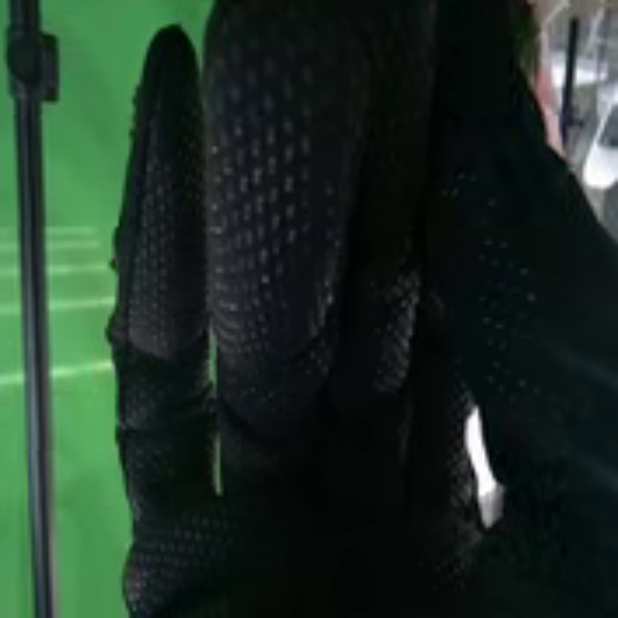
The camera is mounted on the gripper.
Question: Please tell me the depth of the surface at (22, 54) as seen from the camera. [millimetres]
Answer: 297 mm.

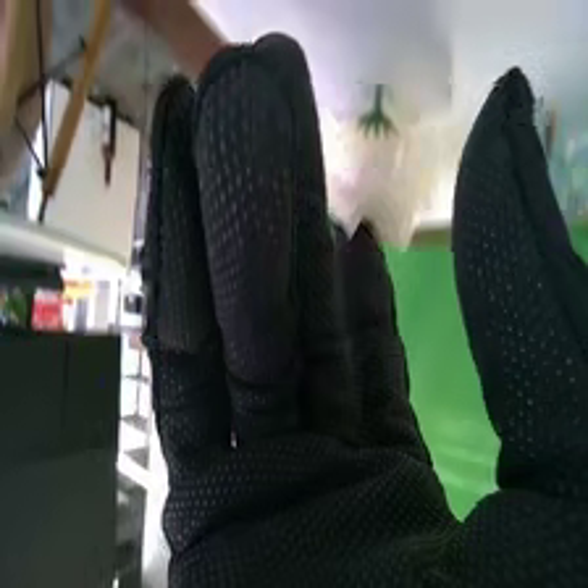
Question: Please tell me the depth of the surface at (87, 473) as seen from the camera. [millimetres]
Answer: 651 mm.

